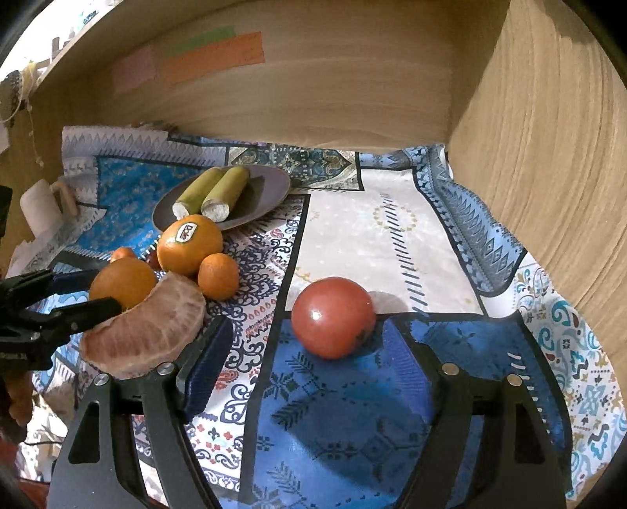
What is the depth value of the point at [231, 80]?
~32.8 cm

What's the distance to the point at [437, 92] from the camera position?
~27.9 cm

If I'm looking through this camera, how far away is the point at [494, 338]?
~13.6 cm

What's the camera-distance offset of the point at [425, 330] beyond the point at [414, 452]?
~6.5 cm

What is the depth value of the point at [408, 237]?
~24.4 cm

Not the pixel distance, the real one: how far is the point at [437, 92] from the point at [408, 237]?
~27.1 cm

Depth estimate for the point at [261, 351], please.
~14.7 cm

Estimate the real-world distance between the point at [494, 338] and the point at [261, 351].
~17.3 cm

